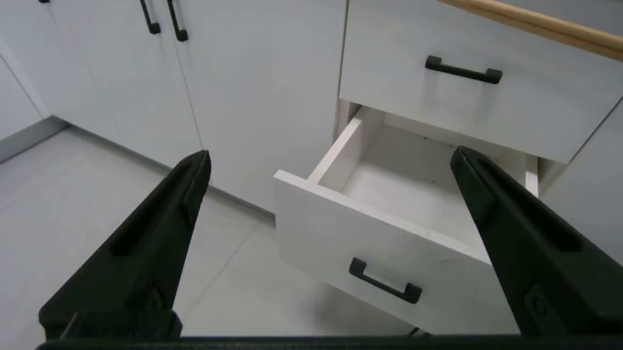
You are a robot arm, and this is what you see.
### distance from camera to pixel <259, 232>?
956mm

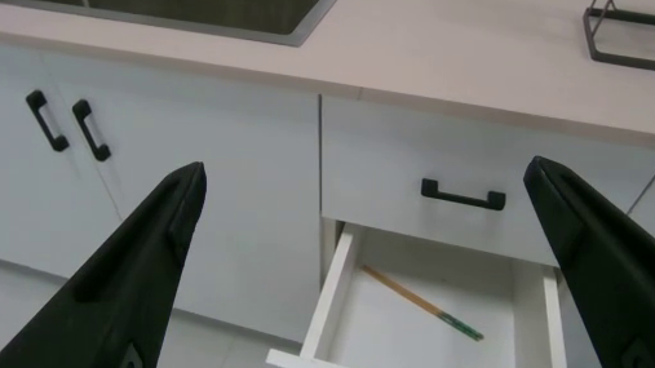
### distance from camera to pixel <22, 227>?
907mm

